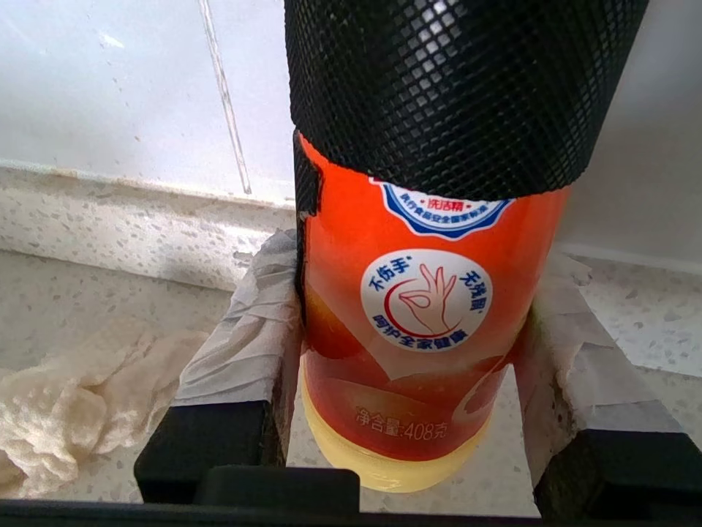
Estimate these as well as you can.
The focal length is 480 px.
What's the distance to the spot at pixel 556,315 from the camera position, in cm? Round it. About 11 cm.
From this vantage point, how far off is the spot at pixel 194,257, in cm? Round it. Its depth is about 20 cm.
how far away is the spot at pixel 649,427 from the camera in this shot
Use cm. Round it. About 8 cm.
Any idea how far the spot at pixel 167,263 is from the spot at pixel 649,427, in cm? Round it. The distance is about 19 cm.
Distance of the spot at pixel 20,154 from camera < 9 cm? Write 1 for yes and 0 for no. 0
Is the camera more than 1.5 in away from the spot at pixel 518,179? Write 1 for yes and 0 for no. 1
